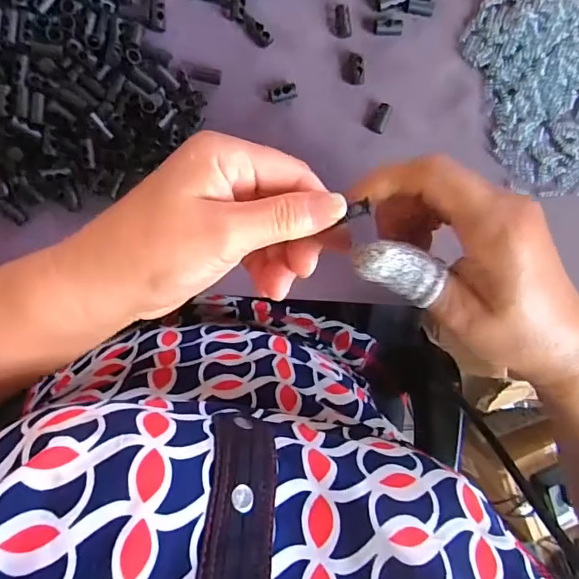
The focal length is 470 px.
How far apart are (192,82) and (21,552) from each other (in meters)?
0.268

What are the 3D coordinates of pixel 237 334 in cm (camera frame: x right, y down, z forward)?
(-3.7, 3.2, 33.9)

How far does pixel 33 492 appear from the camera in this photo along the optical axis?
0.559 ft

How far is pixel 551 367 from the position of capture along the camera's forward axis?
0.741ft

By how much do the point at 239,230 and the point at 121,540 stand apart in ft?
0.416

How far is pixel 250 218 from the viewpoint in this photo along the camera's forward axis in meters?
0.201

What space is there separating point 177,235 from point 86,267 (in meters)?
0.039

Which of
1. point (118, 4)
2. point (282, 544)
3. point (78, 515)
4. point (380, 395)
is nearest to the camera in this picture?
point (78, 515)

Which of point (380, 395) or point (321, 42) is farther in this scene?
point (380, 395)

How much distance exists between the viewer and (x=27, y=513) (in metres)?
0.168

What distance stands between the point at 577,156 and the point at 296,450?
0.941ft

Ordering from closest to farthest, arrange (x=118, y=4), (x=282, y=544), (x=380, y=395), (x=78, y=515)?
(x=78, y=515) < (x=282, y=544) < (x=118, y=4) < (x=380, y=395)

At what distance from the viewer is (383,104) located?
32.1 centimetres

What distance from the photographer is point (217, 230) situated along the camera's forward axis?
0.196 metres

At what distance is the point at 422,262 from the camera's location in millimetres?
218

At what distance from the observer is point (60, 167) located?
29.5 cm

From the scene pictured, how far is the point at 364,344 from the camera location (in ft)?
1.376

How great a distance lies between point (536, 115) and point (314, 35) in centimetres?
16.2

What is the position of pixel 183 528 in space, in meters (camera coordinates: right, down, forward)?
(-0.042, 0.094, 0.184)

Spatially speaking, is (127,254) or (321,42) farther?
(321,42)

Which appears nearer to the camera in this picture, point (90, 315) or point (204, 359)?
point (90, 315)

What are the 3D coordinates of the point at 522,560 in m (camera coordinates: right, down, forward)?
(0.108, 0.125, 0.218)

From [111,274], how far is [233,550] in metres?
0.120
